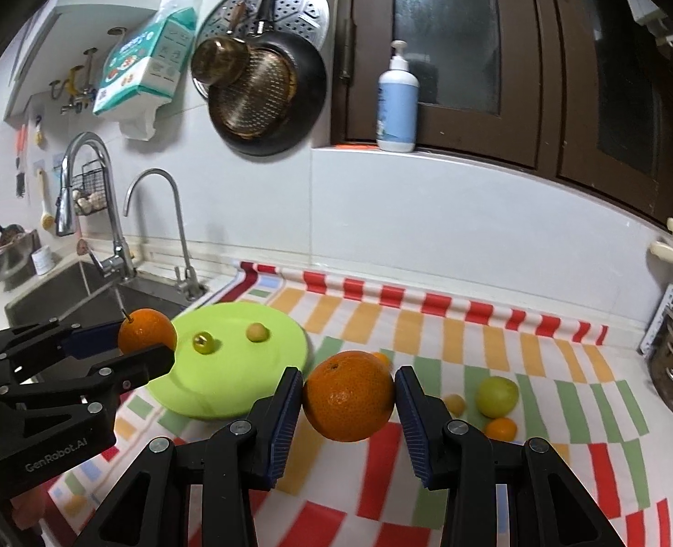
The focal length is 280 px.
depth of the point at [374, 326]:
42.0 cm
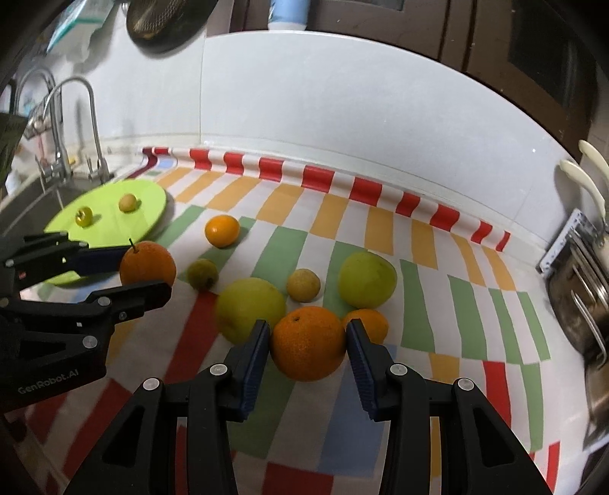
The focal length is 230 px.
depth of the point at [504, 302]:
23.1 cm
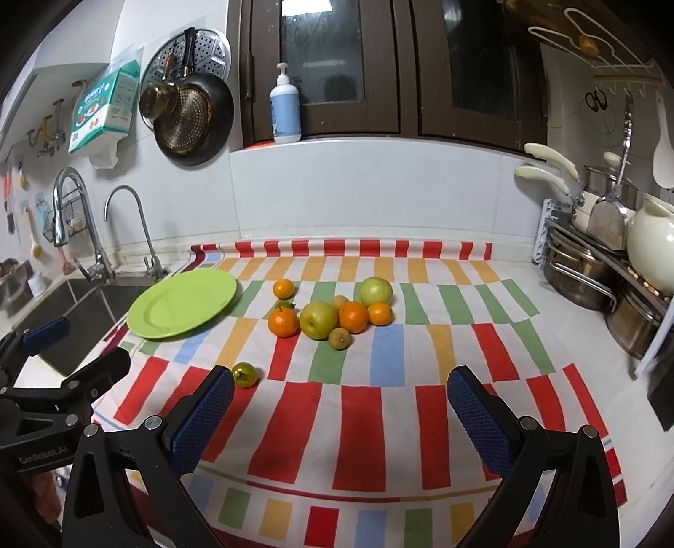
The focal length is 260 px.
depth of the point at [397, 433]:
21.5 cm
